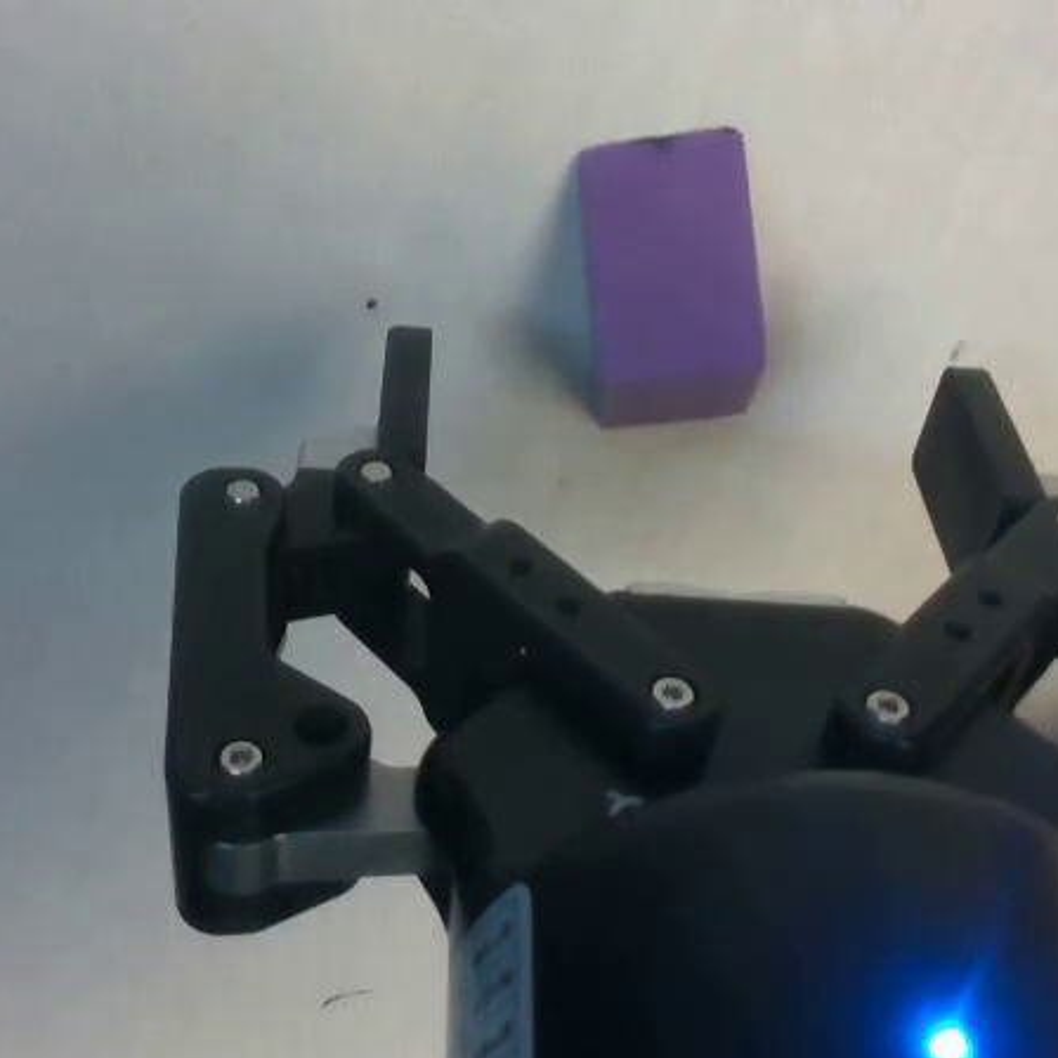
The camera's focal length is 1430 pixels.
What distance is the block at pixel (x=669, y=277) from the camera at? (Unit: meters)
Depth: 0.249 m.
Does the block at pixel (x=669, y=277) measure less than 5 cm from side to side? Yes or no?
yes
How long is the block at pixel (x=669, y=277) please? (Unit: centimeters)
5.3 cm or so.
